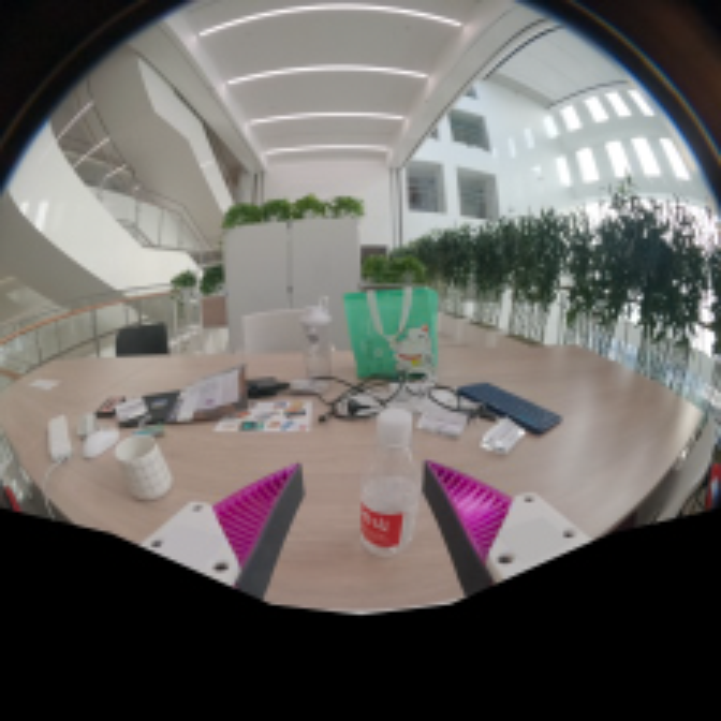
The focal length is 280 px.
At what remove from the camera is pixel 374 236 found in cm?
723.9

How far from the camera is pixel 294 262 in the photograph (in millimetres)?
2884

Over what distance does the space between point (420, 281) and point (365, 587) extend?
3214mm

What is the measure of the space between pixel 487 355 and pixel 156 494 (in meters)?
1.107

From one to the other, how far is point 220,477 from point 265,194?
842.3cm

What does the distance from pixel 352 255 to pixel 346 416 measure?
2652mm

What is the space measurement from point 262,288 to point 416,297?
8.486 ft

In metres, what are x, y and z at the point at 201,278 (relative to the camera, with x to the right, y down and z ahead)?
(-2.048, -1.019, 3.055)

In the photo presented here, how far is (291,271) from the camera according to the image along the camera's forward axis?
290.5 cm

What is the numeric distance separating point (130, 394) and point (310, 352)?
607mm

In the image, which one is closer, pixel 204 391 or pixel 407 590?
pixel 407 590

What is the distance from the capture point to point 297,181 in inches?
264.28

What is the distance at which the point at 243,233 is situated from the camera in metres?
2.750

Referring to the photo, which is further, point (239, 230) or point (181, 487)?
point (239, 230)

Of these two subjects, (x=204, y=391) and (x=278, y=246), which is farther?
(x=278, y=246)

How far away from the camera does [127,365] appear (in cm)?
93.1

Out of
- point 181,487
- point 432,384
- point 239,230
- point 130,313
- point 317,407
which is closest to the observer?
point 181,487

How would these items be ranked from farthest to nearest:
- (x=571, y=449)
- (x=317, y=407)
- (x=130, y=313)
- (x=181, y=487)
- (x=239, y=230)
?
(x=130, y=313)
(x=239, y=230)
(x=317, y=407)
(x=571, y=449)
(x=181, y=487)

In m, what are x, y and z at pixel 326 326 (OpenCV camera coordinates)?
(-0.094, -0.085, 0.742)

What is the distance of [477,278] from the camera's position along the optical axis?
362.9cm

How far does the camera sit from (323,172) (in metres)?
6.718

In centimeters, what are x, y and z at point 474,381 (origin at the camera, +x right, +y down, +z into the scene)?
(32.5, 6.6, 76.9)

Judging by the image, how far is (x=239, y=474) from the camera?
1.260 ft
